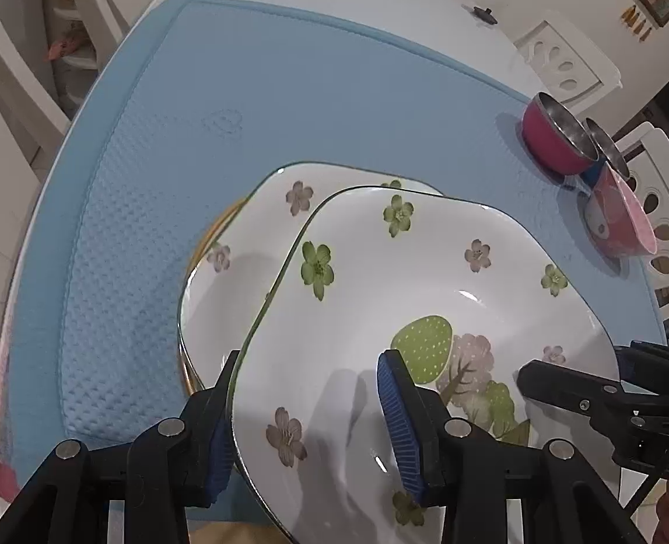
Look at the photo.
<question>distance camera the spot at [294, 136]</question>
<answer>about 10.0in</answer>
<question>Looking at this photo, what's the depth of the spot at [474, 198]?</question>
<answer>about 11.9in</answer>
<question>what depth is the spot at [465, 441] at</question>
<answer>about 2.8in</answer>
<question>How much distance separates the camera from the spot at [277, 25]?</question>
<answer>about 12.6in</answer>
